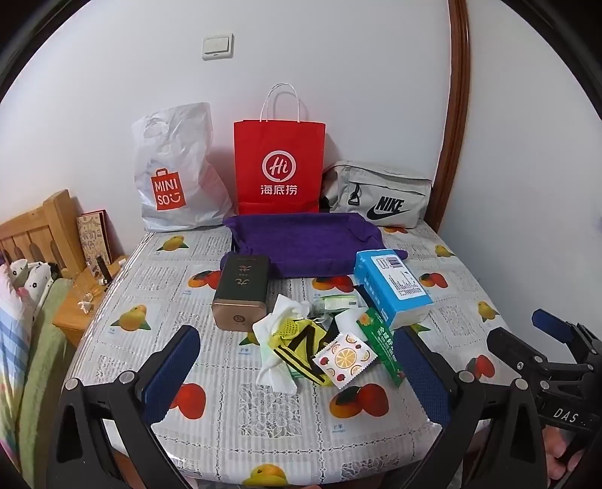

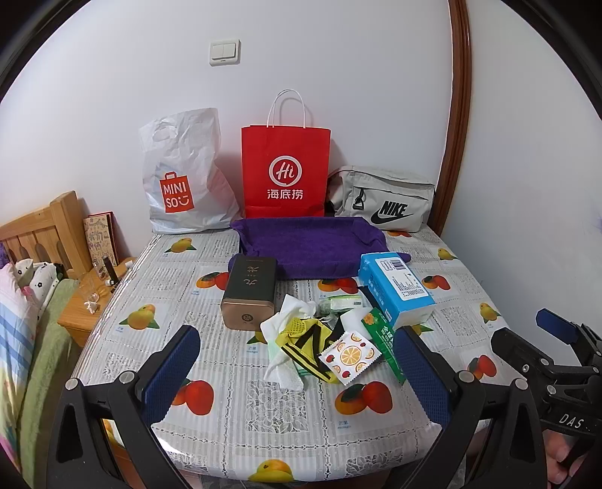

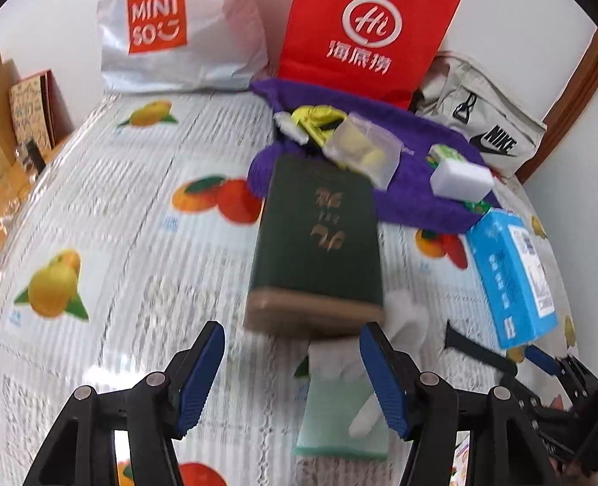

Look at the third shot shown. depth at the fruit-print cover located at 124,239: 0.186 meters.
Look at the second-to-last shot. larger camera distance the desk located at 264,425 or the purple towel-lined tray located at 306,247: The purple towel-lined tray.
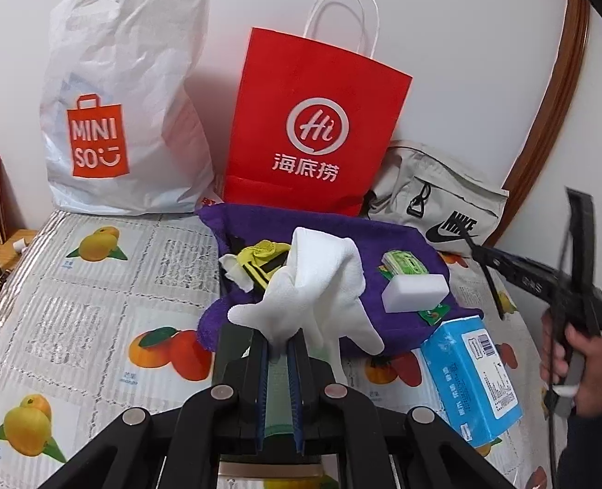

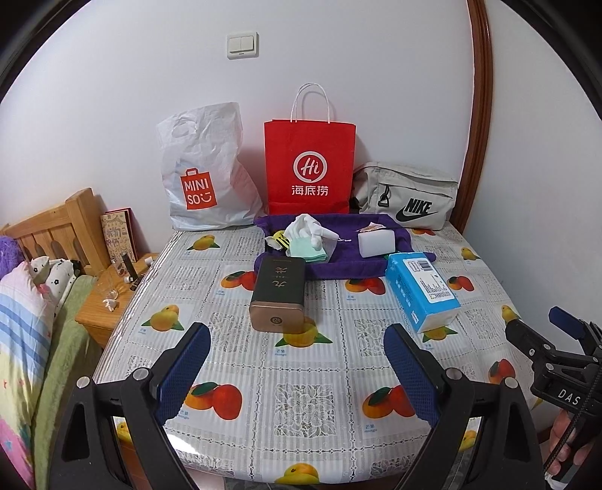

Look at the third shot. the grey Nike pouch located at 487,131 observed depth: 0.371 meters.
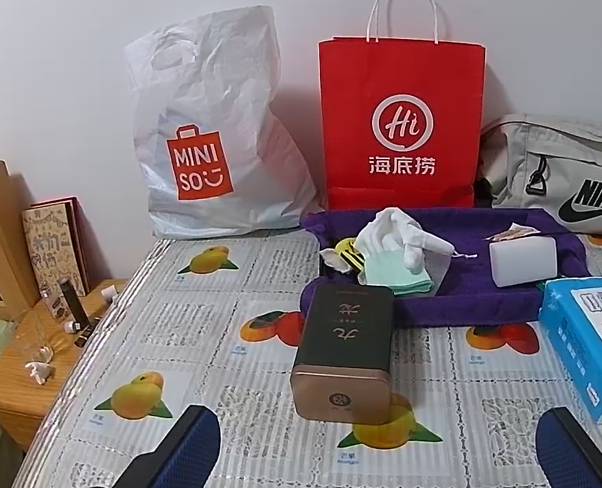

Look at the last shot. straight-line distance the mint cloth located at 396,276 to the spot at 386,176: 0.214 meters.
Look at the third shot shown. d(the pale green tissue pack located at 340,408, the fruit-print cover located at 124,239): 0.213 meters.
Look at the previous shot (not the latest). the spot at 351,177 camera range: 0.569 meters.
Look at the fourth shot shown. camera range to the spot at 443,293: 0.334 meters.
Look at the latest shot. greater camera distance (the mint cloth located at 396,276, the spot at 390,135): The spot at 390,135.
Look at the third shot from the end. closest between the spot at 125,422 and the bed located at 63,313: The spot at 125,422.
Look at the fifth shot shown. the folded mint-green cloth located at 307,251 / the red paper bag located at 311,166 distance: 0.241 meters.
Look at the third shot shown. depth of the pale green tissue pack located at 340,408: 0.159 meters.
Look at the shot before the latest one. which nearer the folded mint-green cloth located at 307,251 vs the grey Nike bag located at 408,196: The folded mint-green cloth.
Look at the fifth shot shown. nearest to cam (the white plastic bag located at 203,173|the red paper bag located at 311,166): The white plastic bag.
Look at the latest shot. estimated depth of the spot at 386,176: 0.608 meters.
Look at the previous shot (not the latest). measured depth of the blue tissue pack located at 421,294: 0.347 meters.
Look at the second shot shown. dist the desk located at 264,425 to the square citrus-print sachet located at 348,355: 0.142 meters.
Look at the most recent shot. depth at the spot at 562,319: 0.358 meters.
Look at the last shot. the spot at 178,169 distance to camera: 0.563 meters.
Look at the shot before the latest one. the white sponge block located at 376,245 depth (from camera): 0.484 meters.
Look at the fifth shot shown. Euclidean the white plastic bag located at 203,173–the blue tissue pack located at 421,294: 0.506 meters.
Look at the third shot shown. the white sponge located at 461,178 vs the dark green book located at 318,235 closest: The dark green book.
